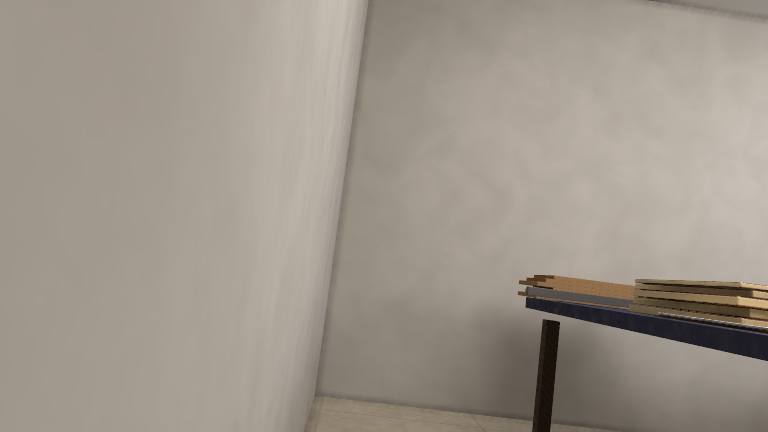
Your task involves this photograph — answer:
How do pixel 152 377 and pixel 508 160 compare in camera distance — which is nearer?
pixel 152 377

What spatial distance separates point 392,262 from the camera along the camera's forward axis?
3.328 meters

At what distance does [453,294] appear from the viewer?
3.331 m

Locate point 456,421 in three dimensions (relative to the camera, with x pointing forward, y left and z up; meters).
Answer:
(3.045, -0.410, -1.162)

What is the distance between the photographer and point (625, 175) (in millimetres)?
3473

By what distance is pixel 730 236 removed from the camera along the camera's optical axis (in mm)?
3475

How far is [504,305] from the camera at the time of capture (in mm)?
3344

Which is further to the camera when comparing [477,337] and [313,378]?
[477,337]

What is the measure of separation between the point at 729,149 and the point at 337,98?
9.813ft

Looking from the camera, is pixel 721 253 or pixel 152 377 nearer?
pixel 152 377

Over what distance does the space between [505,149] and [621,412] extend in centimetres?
178.1

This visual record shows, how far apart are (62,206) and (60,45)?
2.49 inches

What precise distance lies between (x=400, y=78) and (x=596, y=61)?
4.268ft

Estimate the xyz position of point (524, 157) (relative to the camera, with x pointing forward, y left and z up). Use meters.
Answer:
(3.444, -0.899, 0.374)

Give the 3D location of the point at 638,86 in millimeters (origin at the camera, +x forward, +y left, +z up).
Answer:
(3538, -1673, 851)

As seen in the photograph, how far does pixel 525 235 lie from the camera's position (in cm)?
339.5

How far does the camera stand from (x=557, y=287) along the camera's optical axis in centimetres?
266.5

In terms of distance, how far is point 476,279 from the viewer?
3349 mm

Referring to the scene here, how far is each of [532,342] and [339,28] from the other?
8.164 ft

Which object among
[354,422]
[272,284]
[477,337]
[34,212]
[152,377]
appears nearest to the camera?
[34,212]

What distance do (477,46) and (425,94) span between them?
0.474 metres

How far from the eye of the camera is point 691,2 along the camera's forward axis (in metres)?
3.563

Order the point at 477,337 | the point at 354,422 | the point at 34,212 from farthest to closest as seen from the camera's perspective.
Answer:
the point at 477,337 > the point at 354,422 > the point at 34,212
